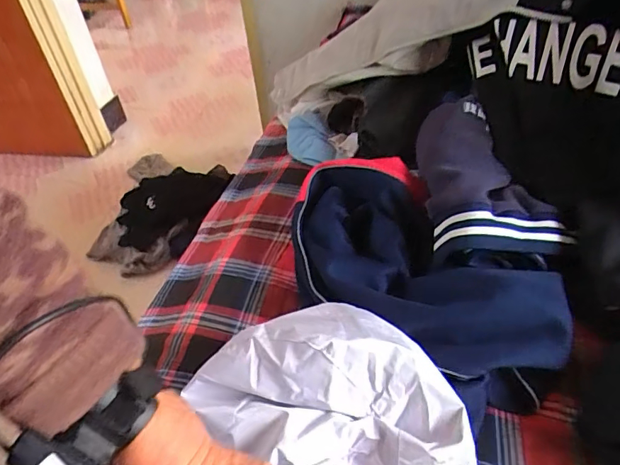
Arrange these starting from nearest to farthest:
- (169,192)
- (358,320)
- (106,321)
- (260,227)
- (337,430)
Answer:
1. (106,321)
2. (337,430)
3. (358,320)
4. (260,227)
5. (169,192)

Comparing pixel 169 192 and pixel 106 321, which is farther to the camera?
pixel 169 192

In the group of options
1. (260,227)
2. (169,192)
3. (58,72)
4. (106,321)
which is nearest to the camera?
(106,321)

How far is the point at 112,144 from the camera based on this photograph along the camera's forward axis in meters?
1.790

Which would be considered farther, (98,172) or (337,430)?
(98,172)

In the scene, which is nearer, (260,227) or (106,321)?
(106,321)

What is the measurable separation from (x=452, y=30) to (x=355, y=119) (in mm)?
184

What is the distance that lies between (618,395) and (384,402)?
21.0cm

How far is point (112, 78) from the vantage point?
7.089 feet

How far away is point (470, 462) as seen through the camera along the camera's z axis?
39.2 cm

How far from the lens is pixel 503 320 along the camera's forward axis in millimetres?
464

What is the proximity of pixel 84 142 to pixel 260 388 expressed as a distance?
5.098ft

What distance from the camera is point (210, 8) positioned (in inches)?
99.18

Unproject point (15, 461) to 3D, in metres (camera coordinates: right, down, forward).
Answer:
(-0.185, 0.143, 0.294)

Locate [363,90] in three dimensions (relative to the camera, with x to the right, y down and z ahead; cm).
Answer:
(8.5, -22.9, 76.3)

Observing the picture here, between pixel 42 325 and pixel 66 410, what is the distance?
0.055m

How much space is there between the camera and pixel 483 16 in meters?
0.636

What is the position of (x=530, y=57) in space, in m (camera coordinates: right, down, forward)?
(0.269, -0.214, 0.581)

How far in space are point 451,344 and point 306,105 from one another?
53.8cm

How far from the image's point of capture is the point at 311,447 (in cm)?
39.9

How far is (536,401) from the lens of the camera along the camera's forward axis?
1.508 feet

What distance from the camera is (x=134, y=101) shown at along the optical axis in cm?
202.4

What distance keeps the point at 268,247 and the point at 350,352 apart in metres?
0.248
